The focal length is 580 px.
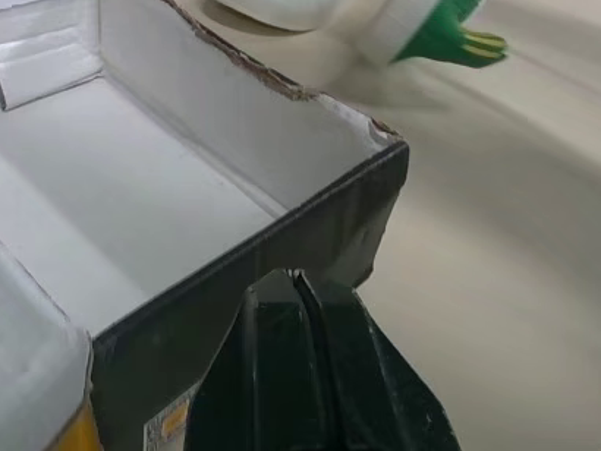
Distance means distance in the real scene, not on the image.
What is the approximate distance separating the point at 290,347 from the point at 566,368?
19.7 centimetres

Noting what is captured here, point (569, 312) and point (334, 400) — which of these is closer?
point (334, 400)

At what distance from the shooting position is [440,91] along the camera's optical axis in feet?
1.196

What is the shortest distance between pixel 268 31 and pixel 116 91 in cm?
12.3

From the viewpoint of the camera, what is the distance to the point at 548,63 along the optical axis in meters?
0.429

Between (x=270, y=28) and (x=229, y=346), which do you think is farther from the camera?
(x=270, y=28)

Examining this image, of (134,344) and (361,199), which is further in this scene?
(361,199)

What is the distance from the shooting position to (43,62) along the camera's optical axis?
257 mm

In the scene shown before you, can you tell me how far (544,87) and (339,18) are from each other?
144 millimetres

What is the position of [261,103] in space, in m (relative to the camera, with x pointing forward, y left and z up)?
(0.223, 0.015, 0.047)

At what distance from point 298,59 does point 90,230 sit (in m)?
0.186

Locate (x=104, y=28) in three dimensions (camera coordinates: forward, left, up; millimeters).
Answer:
(268, 92, 93)

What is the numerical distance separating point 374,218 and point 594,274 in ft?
0.453

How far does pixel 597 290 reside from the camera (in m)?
0.269

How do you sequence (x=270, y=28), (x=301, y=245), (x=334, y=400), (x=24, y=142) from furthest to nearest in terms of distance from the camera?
(x=270, y=28), (x=24, y=142), (x=301, y=245), (x=334, y=400)

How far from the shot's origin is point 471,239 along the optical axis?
27.3 centimetres

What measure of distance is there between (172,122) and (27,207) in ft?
0.262

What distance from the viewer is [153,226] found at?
229mm

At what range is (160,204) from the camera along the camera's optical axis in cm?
23.9

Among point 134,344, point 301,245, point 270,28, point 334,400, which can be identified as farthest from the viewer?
point 270,28

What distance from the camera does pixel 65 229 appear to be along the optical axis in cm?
21.8

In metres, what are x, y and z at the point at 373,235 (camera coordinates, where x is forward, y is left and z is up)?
(0.203, -0.025, -0.004)

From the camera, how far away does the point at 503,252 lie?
27.1cm
